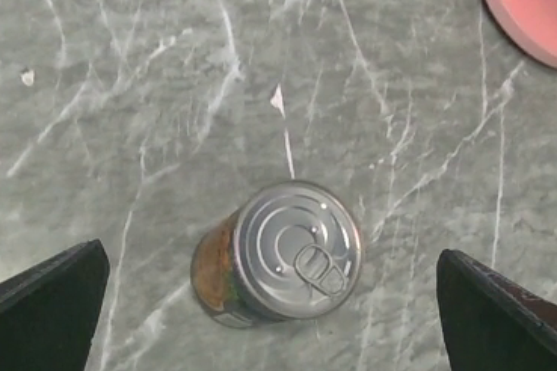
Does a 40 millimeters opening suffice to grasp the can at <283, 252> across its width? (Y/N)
N.
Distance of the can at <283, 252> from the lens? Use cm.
About 31 centimeters from the camera.
